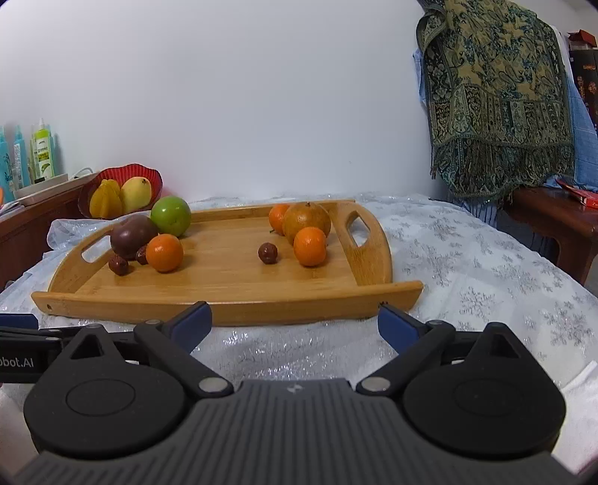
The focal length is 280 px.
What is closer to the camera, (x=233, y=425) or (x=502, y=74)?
(x=233, y=425)

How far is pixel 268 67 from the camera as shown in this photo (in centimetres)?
60.2

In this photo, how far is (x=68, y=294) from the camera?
0.638ft

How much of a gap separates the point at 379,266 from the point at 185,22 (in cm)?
77.5

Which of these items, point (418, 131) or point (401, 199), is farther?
point (418, 131)

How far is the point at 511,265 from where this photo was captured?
25.5 centimetres

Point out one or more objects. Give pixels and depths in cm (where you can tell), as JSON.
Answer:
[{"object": "brownish round fruit", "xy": [306, 222], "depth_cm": 28.5}, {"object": "patterned shawl", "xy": [496, 101], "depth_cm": 52.4}, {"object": "wooden bench", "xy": [552, 220]}, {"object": "wooden tray", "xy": [224, 298], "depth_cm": 19.1}]

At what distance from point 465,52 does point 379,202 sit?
0.465 metres

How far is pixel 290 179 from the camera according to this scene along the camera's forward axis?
2.332 ft

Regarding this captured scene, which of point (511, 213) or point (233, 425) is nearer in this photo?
point (233, 425)

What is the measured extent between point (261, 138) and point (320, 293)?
0.571 m

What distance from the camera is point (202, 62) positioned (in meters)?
0.586

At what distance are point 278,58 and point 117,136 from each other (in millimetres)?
499

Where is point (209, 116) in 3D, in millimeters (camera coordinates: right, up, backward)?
(-224, 314, -642)

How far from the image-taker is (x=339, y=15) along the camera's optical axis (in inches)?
21.54

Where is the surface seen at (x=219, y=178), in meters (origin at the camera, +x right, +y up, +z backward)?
(-0.204, 0.157, -0.704)

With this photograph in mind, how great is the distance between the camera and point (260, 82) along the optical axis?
2.021ft

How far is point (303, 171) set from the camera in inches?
27.72
